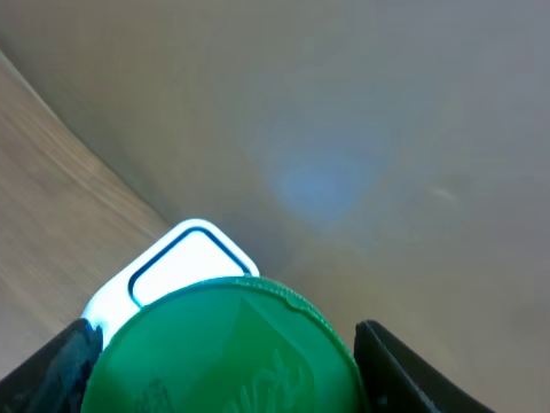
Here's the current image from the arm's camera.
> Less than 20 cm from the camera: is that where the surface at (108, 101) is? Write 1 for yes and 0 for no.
0
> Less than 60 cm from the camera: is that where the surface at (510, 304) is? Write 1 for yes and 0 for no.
1
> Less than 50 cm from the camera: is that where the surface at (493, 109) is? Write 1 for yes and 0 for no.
1
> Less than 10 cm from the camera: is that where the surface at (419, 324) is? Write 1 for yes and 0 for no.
0
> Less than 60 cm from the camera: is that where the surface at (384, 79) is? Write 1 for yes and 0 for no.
1
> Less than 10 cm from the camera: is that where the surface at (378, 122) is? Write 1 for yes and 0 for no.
0
